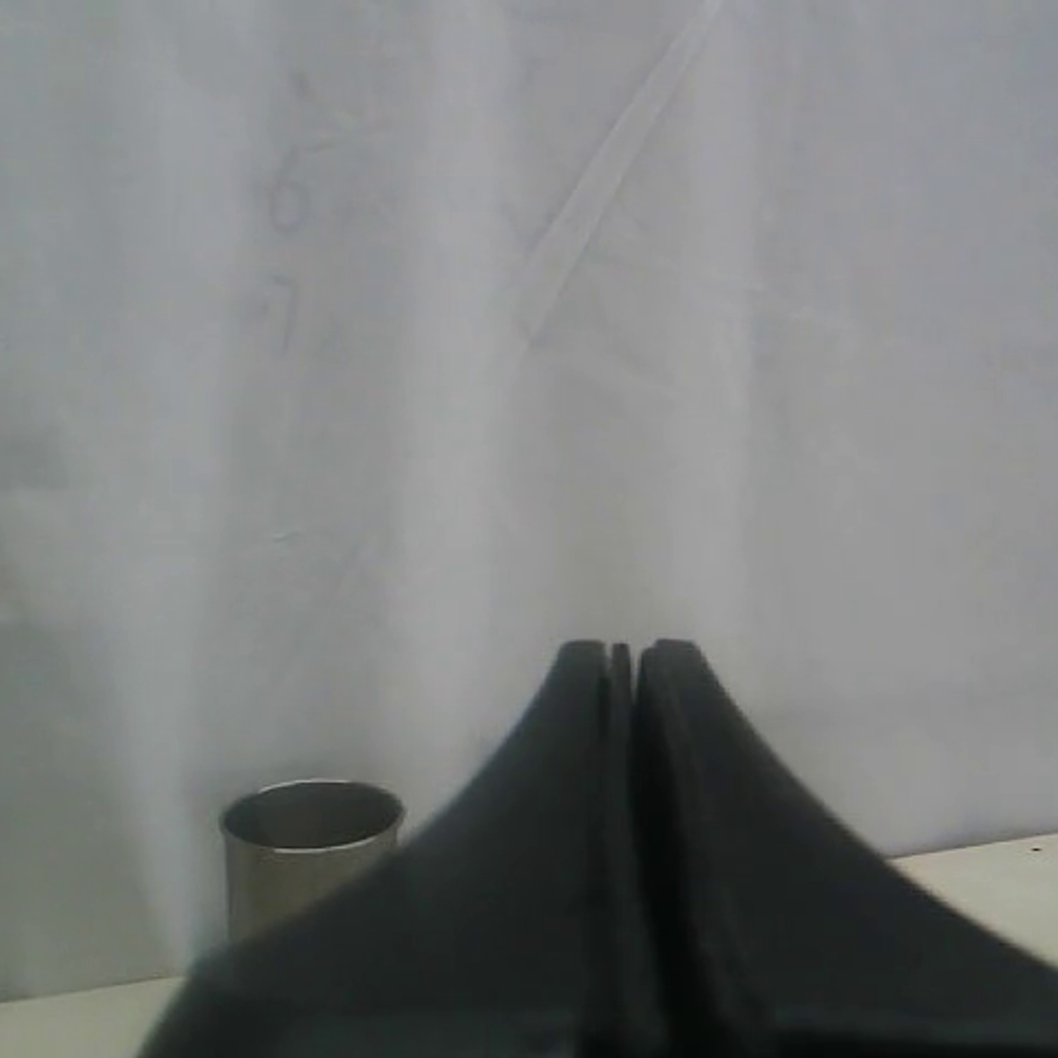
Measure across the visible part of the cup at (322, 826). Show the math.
Real size ≈ 9.0 cm
Endpoints: (228, 877), (389, 791)
Size in the image = √((389 − 228)² + (877 − 791)²) = 183 px
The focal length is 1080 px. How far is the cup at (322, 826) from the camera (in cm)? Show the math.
Depth = focal length × real size / size in the image = 1080 × 9.0 / 183 = 53.1 cm
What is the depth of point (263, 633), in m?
0.66
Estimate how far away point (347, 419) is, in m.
0.66
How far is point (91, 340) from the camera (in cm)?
60.4
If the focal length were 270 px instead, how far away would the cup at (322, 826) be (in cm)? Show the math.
Depth = focal length × real size / size in the image = 270 × 9.0 / 183 = 13.3 cm
